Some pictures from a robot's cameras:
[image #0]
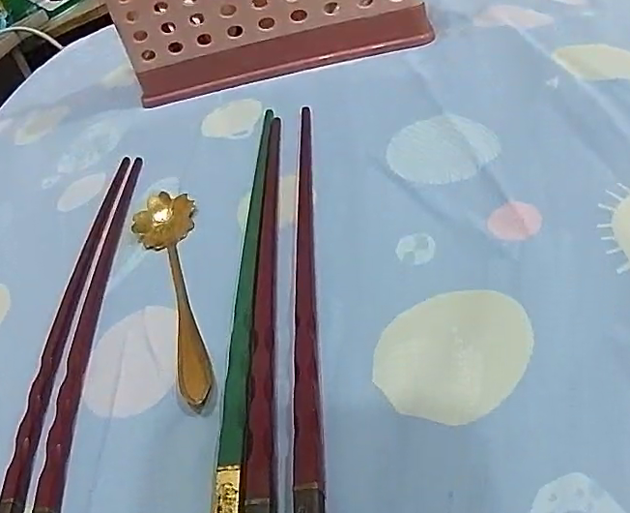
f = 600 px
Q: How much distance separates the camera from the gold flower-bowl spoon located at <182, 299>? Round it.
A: 0.21 metres
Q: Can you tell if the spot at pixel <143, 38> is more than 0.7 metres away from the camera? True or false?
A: false
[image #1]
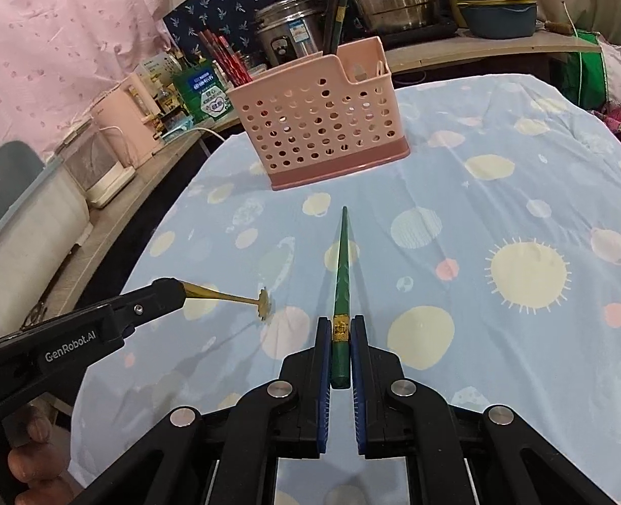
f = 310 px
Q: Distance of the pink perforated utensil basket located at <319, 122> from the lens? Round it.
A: 0.33 metres
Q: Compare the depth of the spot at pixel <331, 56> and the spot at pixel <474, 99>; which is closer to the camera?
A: the spot at pixel <331, 56>
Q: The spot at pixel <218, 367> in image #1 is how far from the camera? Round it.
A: 0.25 metres
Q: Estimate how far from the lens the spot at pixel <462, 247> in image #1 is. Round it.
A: 0.23 metres
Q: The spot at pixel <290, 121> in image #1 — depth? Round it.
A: 0.34 metres
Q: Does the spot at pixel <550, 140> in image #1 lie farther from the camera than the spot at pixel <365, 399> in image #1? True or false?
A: true
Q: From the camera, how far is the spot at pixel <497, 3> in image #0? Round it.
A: 0.36 metres
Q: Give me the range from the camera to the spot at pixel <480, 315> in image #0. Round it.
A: 0.17 metres
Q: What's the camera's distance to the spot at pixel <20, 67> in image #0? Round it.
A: 0.75 metres
